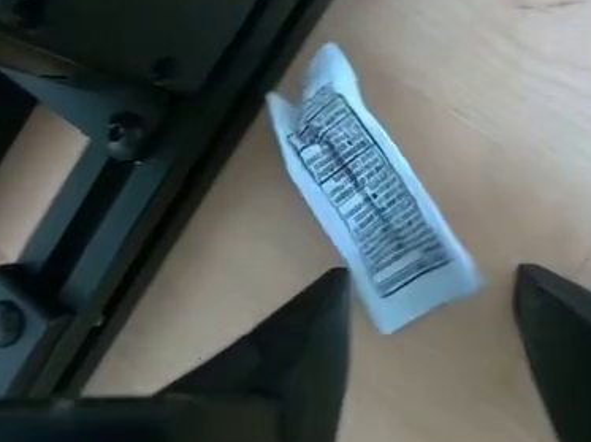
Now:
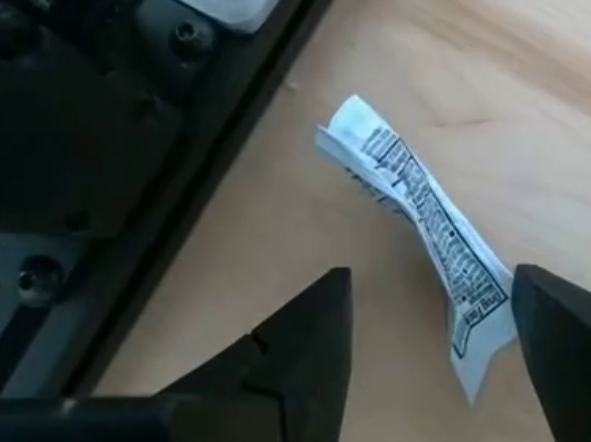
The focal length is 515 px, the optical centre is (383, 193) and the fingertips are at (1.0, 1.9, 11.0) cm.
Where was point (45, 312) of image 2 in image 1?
[130, 166]
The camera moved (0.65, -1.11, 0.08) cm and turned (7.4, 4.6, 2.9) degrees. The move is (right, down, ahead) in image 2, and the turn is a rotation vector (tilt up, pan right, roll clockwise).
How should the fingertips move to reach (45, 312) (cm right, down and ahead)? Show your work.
Match in image 1: (130, 166)
Lens distortion: small
Corrected for the turn = (130, 166) rotated by (-7.4, -4.6, -2.9) degrees = (76, 247)
Disparity in y = 247 - 312 = -65 px
Pixels from centre = 247 - 193 = 54 px
Depth = (focal length × move down - pixels from centre × move ahead) / disparity = (515 × (-1.11) - 54 × 0.08) / (-65) = (-571.65 - 4.32) / (-65) = -575.97 / (-65) = 8.9 cm
Right of the camera = (x - centre x) × depth / focal length = (45 - 383) × 8.9 / 515 = -5.8 cm
Down from the camera = (y - centre y) × depth / focal length = (312 - 193) × 8.9 / 515 = 2.1 cm
Offset = (right, down, depth) - fingertips = (-5.8, 2.1, 8.9) - (1.0, 1.9, 11.0) = (-6.8, 0.2, -2.1) cm
Would the fingertips close on that exact spot? no
